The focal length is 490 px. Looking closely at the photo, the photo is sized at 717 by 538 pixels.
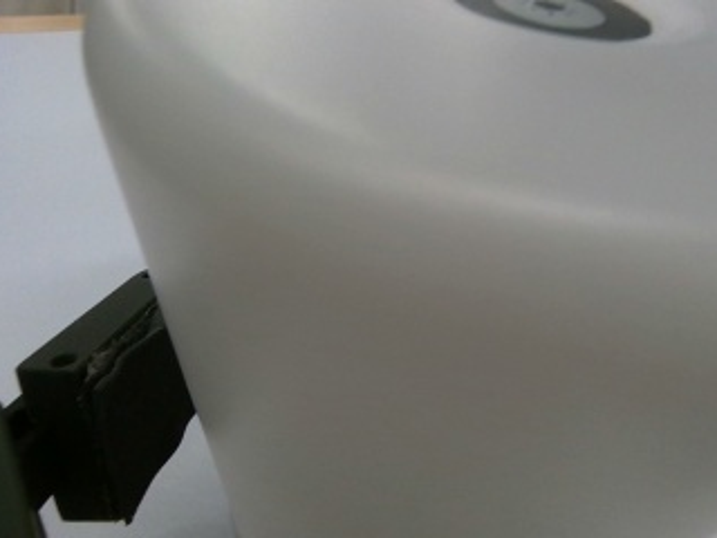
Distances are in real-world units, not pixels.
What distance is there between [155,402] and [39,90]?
0.882ft

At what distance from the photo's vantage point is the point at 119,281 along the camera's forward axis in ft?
0.588

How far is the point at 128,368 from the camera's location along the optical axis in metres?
0.069

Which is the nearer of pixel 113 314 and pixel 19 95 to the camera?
pixel 113 314

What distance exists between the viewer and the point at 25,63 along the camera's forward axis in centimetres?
29.2

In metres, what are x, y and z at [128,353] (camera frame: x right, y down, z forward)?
(-0.032, 0.012, 0.069)

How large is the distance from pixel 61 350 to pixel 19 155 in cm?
20.9

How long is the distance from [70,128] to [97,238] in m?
0.088

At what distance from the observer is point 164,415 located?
76mm

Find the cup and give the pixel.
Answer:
(494, 292)

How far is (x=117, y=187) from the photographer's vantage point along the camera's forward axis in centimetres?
21.6

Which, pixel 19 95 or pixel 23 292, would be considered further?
pixel 19 95

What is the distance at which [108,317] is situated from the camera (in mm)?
75

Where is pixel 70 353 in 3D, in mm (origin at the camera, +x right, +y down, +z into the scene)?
(-38, 11, 66)

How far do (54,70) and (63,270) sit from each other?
170mm

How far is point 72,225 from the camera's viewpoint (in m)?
0.199

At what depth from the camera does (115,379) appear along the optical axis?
6.7cm
